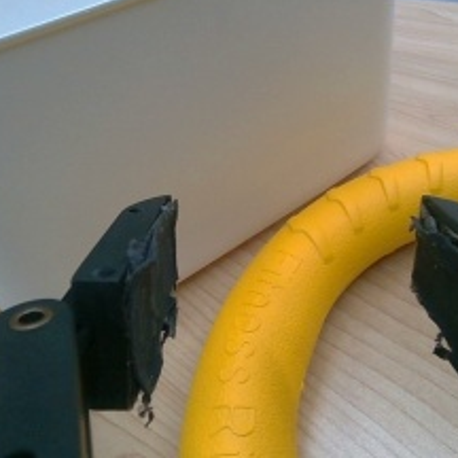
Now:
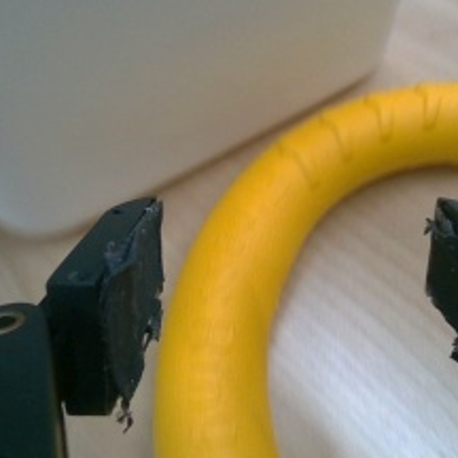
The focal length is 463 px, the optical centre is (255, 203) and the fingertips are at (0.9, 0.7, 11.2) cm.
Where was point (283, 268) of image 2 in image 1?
[307, 341]
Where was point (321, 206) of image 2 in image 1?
[338, 281]
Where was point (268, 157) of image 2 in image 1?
[279, 237]
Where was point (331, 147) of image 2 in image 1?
[341, 220]
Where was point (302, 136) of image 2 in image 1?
[310, 215]
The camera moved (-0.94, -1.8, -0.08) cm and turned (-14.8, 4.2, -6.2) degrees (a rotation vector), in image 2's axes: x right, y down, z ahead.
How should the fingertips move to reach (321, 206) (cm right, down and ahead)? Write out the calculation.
Same point in image 1: (338, 281)
Lens distortion: small
With the camera's turn undone = (338, 281) rotated by (14.8, -4.2, 6.2) degrees = (300, 167)
Shift in y = 167 - 206 = -39 px
Pixels from centre = 167 - 203 = -36 px
Depth = (focal length · move down - pixels from centre · move ahead) / shift = (463 · (-1.8) - (-36) · (-0.08)) / (-39) = (-833.4 - 2.88) / (-39) = -836.28 / (-39) = 21.4 cm
Right of the camera = (x - centre x) · depth / focal length = (321 - 255) · 21.4 / 463 = 3.1 cm
Down from the camera = (y - centre y) · depth / focal length = (206 - 203) · 21.4 / 463 = 0.1 cm
From the fingertips = (right, down, depth) - fingertips = (3.1, 0.1, 21.4) - (0.9, 0.7, 11.2) = (2.2, -0.6, 10.2) cm
Between the fingers? no
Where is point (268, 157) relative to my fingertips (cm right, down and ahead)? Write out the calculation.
Same point in image 1: (279, 237)
Lens distortion: small
With the camera's turn undone = (279, 237) rotated by (14.8, -4.2, 6.2) degrees = (248, 117)
Shift in y = 117 - 157 = -40 px
Pixels from centre = 117 - 203 = -86 px
Depth = (focal length · move down - pixels from centre · move ahead) / shift = (463 · (-1.8) - (-86) · (-0.08)) / (-40) = (-833.4 - 6.88) / (-40) = -840.28 / (-40) = 21.0 cm
Right of the camera = (x - centre x) · depth / focal length = (268 - 255) · 21.0 / 463 = 0.6 cm
Down from the camera = (y - centre y) · depth / focal length = (157 - 203) · 21.0 / 463 = -2.1 cm
From the fingertips = (right, down, depth) - fingertips = (0.6, -2.1, 21.0) - (0.9, 0.7, 11.2) = (-0.3, -2.8, 9.8) cm
Between the fingers? no
